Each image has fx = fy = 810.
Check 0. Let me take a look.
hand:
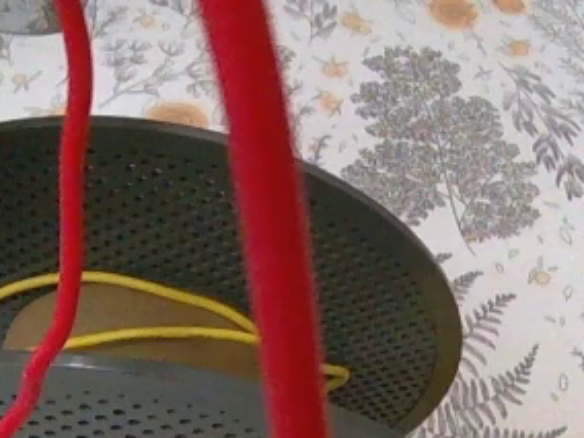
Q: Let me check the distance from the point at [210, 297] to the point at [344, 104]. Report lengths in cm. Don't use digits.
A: twenty-eight centimetres
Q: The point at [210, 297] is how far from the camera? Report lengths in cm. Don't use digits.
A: twenty-one centimetres
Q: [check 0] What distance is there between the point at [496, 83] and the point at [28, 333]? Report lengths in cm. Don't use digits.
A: thirty-six centimetres
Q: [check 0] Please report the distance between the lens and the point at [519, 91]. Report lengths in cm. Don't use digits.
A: forty-nine centimetres
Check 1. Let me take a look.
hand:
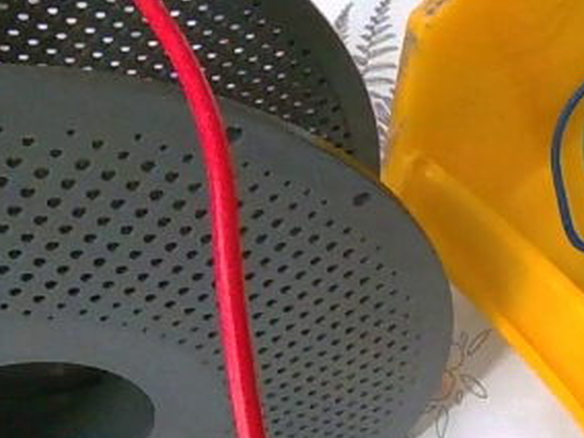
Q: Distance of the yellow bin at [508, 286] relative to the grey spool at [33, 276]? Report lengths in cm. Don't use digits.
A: thirteen centimetres
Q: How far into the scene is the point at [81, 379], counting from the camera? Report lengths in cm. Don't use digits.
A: twenty centimetres
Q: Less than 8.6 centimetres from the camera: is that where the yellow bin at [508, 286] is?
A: nope
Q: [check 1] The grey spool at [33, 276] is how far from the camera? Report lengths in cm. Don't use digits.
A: thirteen centimetres
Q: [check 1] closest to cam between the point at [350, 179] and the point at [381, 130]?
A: the point at [350, 179]
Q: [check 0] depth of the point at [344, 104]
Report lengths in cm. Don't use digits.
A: forty-eight centimetres
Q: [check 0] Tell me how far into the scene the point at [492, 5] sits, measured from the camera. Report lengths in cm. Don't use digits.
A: fifty-four centimetres
